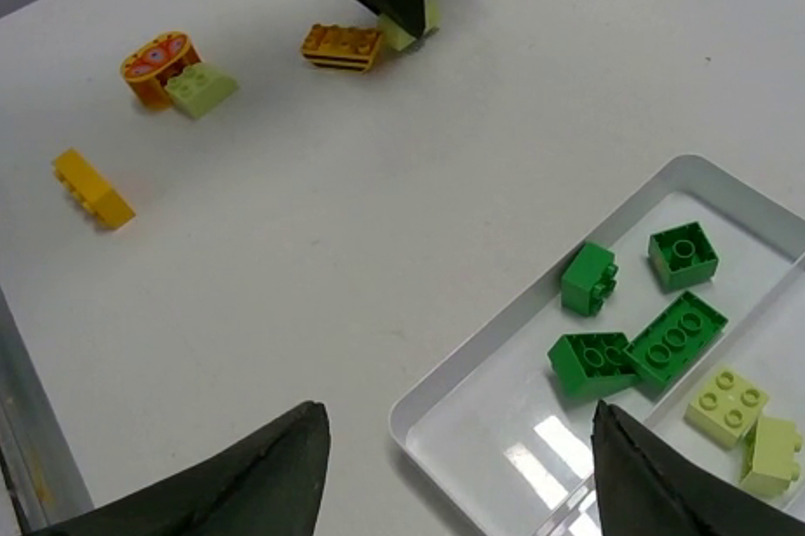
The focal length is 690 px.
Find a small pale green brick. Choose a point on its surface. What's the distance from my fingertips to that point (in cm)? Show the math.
Where the fingertips would meet: at (459, 420), depth ≈ 14.9 cm
Small pale green brick: at (202, 86), depth ≈ 55.0 cm
Ahead = object depth − fingertip depth = 55.0 − 14.9 = 40.1 cm
Right of the fingertips ≈ -22.6 cm
Down from the fingertips ≈ -22.7 cm
Total distance = √(ahead² + right² + down²) = √(40.1² + (-22.6)² + (-22.7)²) = 51.3 cm
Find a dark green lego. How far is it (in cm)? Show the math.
Pixel: (690, 324)
Edge pixels: (655, 320), (694, 359)
Apparent span = √((694 − 655)² + (359 − 320)²) = 55 px
Actual span ≈ 3.4 cm
Depth = focal length × actual span ÷ apparent span = 690 × 3.4 ÷ 55 = 42.7 cm
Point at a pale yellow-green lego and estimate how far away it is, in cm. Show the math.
Pixel: (725, 408)
Edge pixels: (707, 434), (745, 380)
Apparent span = √((745 − 707)² + (434 − 380)²) = 66 px
Actual span ≈ 3.7 cm
Depth = focal length × actual span ÷ apparent span = 690 × 3.7 ÷ 66 = 38.7 cm
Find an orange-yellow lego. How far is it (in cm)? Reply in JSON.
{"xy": [342, 47], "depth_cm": 55.3}
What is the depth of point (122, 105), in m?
0.58
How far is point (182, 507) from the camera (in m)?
0.09
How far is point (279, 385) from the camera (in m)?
0.43
